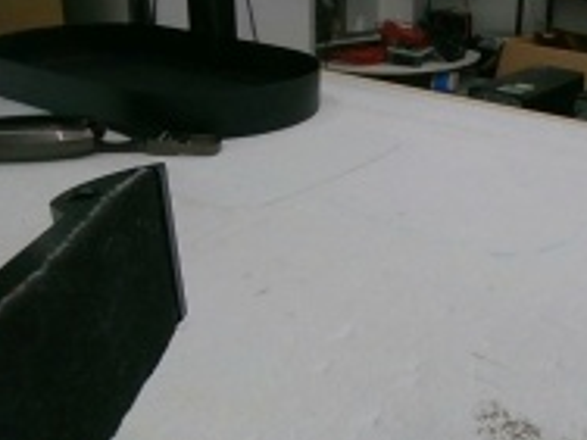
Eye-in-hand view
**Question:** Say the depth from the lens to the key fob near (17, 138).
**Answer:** 39.4 cm

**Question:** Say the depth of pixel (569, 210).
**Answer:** 31.1 cm

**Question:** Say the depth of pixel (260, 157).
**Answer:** 39.4 cm

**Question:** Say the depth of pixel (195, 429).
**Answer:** 19.8 cm

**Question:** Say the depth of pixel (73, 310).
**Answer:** 7.3 cm

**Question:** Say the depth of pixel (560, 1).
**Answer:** 303.7 cm

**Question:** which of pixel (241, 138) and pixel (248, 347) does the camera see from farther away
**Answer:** pixel (241, 138)

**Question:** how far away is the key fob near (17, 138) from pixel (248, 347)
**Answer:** 22.7 cm

